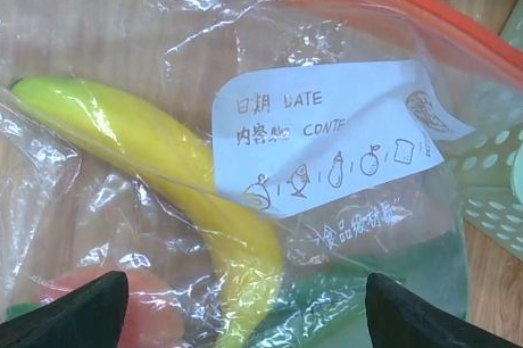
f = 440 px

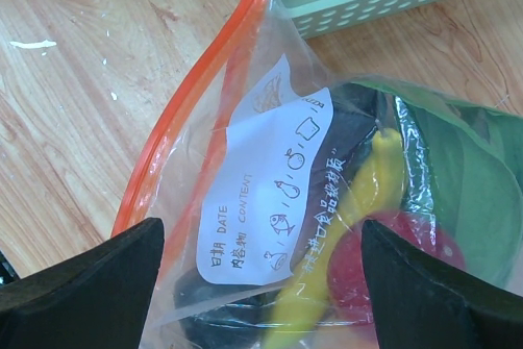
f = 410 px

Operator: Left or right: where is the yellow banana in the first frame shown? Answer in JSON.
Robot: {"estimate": "left"}
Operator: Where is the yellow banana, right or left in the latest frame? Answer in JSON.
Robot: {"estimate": "right"}
